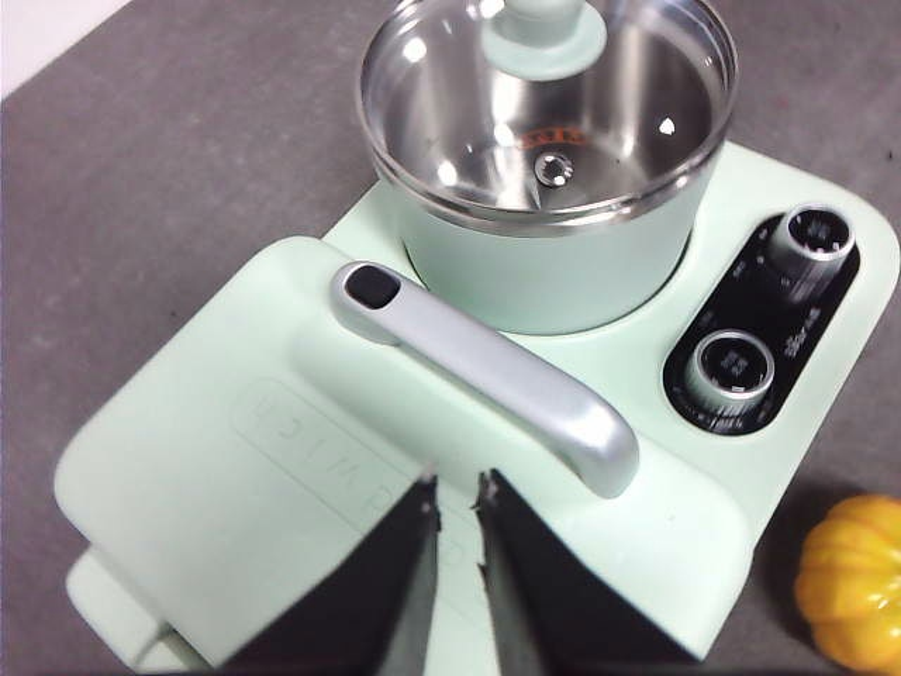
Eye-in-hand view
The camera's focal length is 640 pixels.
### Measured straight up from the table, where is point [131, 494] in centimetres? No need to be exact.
9 cm

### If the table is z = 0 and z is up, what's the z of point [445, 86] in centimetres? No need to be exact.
13 cm

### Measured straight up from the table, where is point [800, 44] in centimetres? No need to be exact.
0 cm

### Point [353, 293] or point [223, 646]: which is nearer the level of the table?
point [223, 646]

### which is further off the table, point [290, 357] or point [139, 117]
point [290, 357]

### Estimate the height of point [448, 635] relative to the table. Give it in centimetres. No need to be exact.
9 cm

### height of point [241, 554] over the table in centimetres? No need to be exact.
9 cm

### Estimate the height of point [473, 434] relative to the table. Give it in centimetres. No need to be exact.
9 cm

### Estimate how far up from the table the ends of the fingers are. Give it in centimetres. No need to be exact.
21 cm

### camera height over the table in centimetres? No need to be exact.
34 cm

